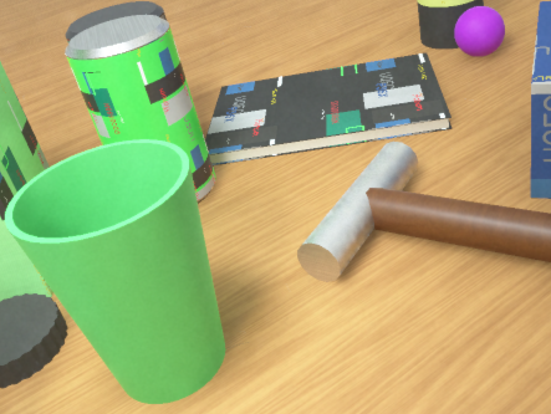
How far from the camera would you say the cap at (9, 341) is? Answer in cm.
About 35.0 cm.
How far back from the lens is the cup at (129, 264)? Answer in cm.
About 25.5 cm.
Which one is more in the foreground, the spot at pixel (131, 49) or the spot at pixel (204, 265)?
The spot at pixel (204, 265).
